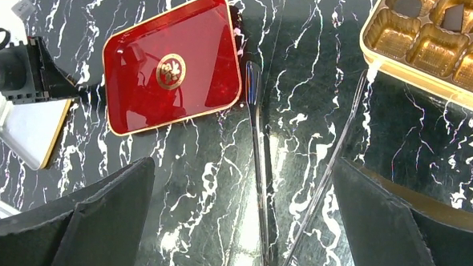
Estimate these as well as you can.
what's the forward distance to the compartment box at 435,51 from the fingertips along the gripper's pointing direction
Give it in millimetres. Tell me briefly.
Approximately 181 millimeters.
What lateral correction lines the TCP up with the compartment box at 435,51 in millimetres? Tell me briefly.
Just about 198 millimeters right.
